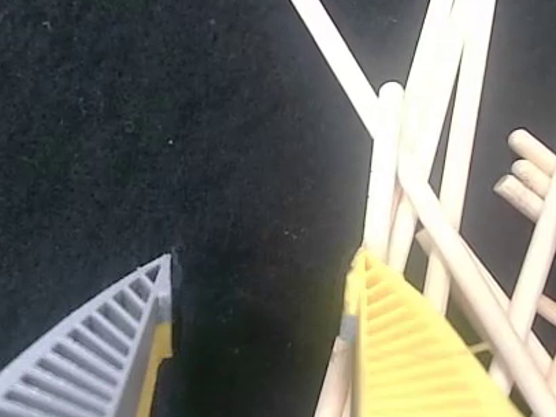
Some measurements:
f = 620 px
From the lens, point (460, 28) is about 16 centimeters away.
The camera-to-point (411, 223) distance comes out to 15 centimeters.
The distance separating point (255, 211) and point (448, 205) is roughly 5 centimeters.
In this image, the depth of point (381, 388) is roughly 9 centimeters.
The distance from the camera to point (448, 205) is 15 centimeters.
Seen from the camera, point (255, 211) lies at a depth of 15 centimeters.
